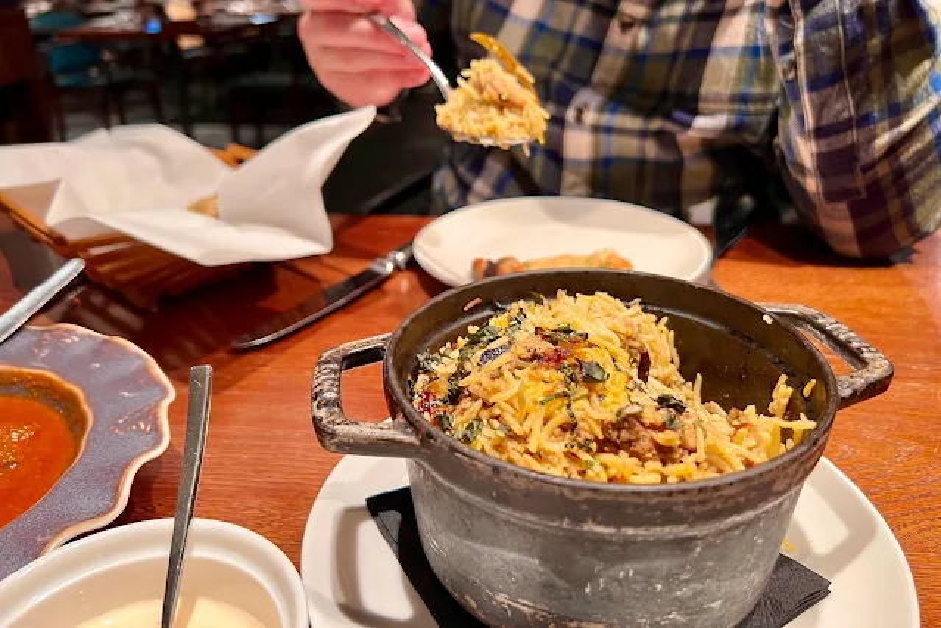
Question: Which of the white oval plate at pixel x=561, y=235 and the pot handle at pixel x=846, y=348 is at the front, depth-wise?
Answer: the pot handle

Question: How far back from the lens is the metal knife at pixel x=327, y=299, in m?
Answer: roughly 0.622 m

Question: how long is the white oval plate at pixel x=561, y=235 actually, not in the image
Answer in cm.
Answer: roughly 18.0 cm

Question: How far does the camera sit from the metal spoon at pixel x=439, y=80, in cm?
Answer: roughly 68.7 cm

